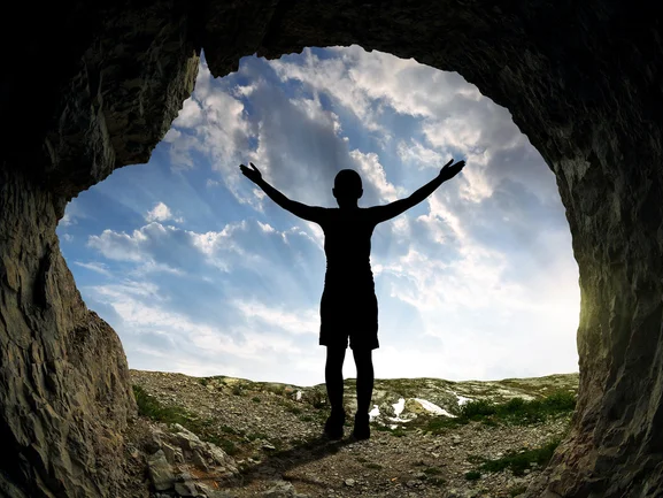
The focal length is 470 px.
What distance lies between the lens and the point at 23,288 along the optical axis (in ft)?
18.8

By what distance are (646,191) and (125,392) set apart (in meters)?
8.52

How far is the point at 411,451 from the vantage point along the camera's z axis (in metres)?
9.57

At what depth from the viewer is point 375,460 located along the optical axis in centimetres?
868

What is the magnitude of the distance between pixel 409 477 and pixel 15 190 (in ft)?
23.9

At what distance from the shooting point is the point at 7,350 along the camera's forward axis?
5035mm

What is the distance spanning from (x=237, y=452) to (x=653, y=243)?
758 centimetres

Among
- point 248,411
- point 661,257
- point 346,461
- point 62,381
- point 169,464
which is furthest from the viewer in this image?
point 248,411

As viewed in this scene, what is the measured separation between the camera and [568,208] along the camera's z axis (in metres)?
7.53

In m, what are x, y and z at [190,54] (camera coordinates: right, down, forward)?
(-2.22, -3.05, 7.29)

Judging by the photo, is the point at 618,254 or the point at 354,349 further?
the point at 354,349

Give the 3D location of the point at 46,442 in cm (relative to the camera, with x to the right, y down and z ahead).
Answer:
(-325, 220, 527)

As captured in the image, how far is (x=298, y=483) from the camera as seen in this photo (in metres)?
7.51

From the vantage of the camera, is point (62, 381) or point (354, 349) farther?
point (354, 349)

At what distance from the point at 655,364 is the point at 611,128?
2.68 m

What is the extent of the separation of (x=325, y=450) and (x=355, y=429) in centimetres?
82

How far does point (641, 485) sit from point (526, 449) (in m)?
4.29

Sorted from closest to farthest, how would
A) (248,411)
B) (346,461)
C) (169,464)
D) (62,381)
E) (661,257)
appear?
(661,257) → (62,381) → (169,464) → (346,461) → (248,411)

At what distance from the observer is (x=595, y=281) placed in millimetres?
6620

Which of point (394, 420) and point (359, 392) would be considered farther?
point (394, 420)

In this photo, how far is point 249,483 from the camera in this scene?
7512 mm

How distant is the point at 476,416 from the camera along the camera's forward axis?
12.2 meters

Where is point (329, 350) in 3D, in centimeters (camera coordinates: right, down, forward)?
(-5, 201, 925)
